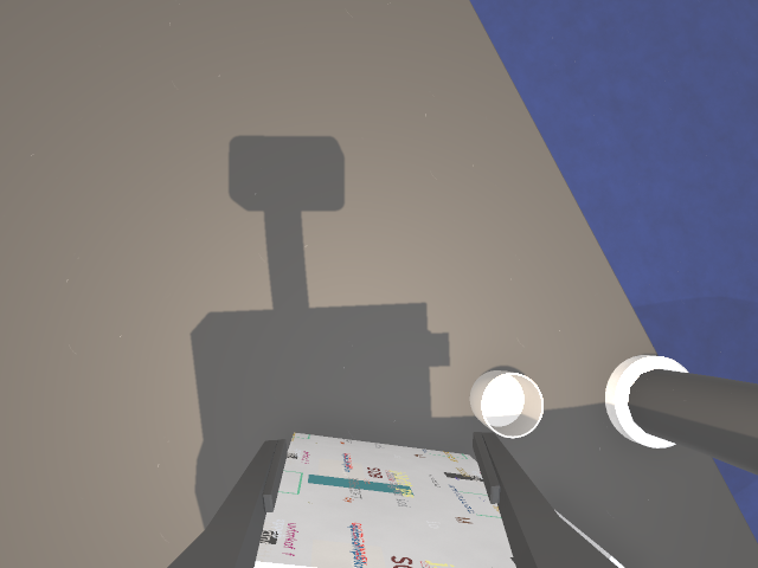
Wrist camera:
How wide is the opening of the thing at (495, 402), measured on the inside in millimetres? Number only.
55
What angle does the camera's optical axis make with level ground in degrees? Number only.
82
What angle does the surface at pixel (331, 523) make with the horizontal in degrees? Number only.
90
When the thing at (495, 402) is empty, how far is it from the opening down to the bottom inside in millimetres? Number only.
38
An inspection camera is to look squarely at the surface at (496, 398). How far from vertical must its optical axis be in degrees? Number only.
0
